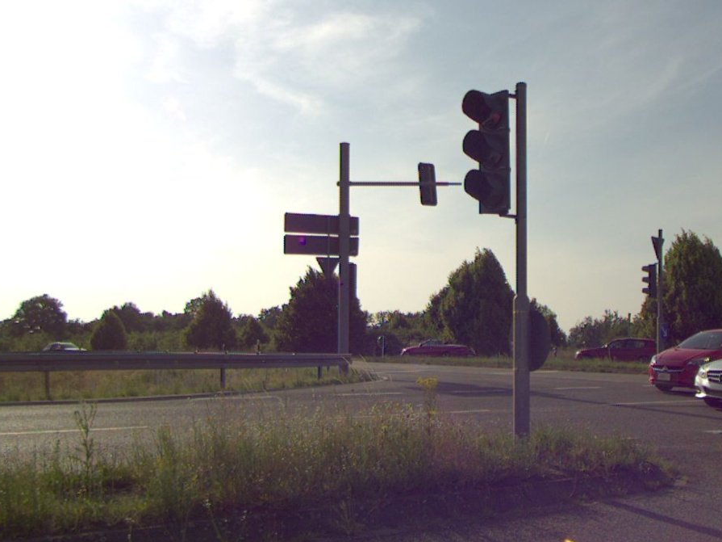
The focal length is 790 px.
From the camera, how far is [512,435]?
23.3 ft

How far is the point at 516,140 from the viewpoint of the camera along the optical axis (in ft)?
26.1

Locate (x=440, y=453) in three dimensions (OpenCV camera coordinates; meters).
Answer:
(0.69, 1.52, 6.79)

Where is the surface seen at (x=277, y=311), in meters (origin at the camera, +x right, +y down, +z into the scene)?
(-6.91, 3.28, 66.73)

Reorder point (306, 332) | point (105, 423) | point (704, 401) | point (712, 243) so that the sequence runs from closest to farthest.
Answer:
point (105, 423)
point (704, 401)
point (712, 243)
point (306, 332)

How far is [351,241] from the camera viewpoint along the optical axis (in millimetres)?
26503

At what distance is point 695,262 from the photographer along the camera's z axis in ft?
151

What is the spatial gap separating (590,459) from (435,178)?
2054 cm

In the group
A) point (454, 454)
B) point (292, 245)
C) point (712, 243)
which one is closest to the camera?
point (454, 454)

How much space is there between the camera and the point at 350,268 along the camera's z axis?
2623cm

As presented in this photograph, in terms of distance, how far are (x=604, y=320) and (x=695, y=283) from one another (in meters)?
26.6

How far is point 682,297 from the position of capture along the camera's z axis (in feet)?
148

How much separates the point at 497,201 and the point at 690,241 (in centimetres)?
4308

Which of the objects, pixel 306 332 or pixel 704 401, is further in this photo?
pixel 306 332

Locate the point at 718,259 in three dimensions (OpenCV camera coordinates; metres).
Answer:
(21.14, -0.62, 46.50)

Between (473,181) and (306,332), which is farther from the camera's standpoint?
(306,332)

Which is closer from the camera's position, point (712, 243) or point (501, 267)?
point (712, 243)

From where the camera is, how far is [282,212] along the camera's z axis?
85.2 feet

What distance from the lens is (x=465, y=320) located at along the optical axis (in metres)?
54.6

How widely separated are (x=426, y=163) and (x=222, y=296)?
174 feet

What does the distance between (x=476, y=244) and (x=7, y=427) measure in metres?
49.7

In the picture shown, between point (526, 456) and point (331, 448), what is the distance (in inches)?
74.4

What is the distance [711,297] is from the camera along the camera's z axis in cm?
4454
